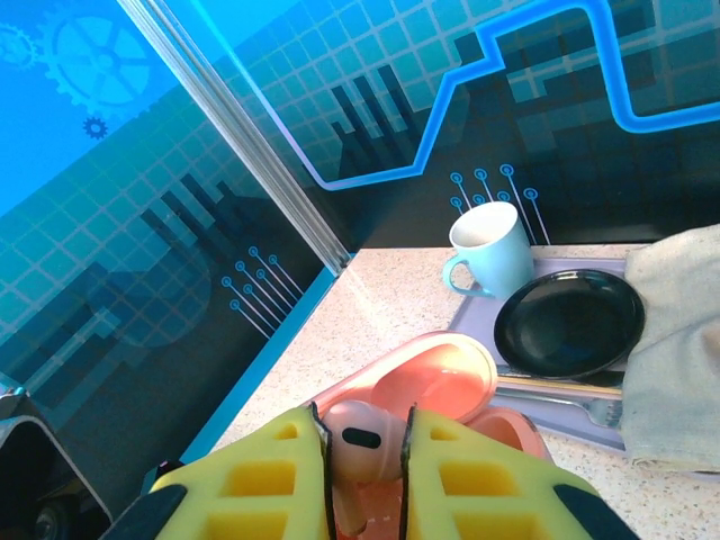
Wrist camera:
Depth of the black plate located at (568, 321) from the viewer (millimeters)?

472

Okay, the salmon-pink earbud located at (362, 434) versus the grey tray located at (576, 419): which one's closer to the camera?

salmon-pink earbud

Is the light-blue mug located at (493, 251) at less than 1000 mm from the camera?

Yes.

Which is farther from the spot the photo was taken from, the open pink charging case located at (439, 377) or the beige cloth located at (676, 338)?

beige cloth

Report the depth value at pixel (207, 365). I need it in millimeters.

732

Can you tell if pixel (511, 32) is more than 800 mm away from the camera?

No.

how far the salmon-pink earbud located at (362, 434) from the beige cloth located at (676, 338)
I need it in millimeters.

388

